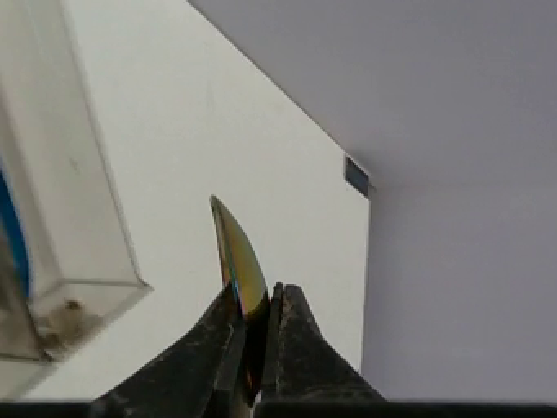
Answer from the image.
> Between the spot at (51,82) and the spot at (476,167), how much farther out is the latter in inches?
It's 19.5 inches deeper.
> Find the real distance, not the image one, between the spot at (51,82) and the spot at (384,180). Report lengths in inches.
Best guess: 26.0 inches.
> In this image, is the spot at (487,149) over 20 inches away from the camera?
yes
